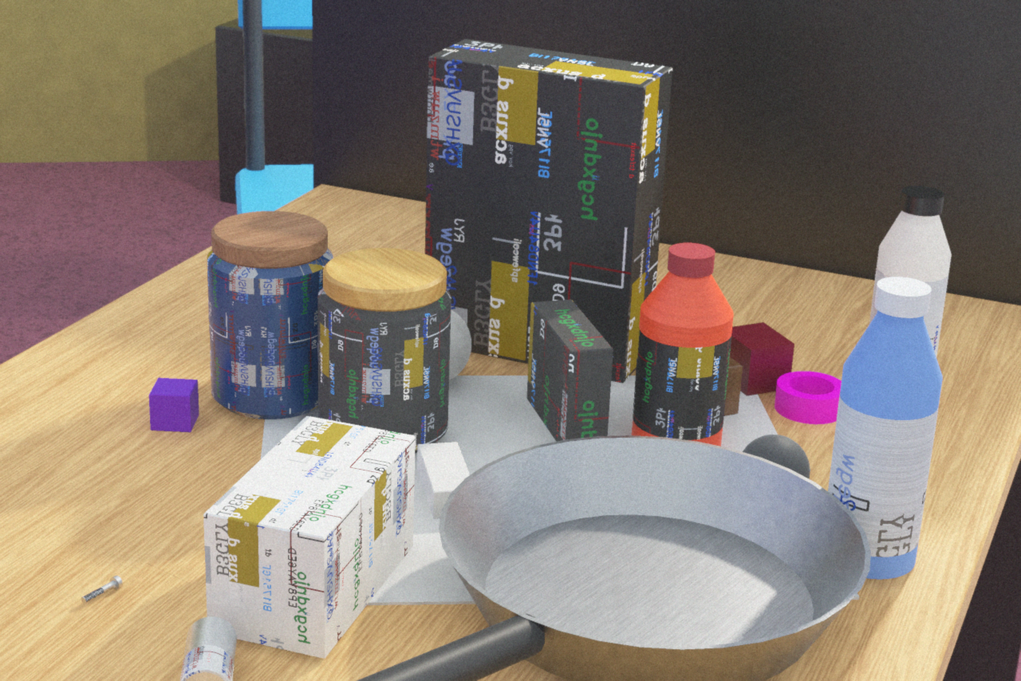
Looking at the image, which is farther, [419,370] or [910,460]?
[419,370]

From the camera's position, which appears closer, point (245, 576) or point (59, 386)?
point (245, 576)

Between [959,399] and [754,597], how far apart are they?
350 mm

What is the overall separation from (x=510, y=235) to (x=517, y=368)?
3.96 inches

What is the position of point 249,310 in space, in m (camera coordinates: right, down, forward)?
(-0.172, -0.020, 1.157)

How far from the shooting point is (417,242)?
60.42 inches

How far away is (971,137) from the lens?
1.422 meters

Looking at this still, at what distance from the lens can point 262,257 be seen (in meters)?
1.145

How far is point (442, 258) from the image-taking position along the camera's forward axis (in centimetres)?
129.3

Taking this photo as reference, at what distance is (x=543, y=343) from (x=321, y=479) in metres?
0.273

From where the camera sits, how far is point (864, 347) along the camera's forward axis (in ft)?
3.261

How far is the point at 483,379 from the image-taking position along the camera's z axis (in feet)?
4.159

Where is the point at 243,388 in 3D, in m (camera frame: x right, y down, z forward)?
(-0.180, 0.033, 1.181)

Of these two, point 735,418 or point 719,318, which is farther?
point 735,418

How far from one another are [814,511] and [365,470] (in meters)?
0.267

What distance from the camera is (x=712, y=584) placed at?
1.008m

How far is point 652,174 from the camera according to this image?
48.80 inches
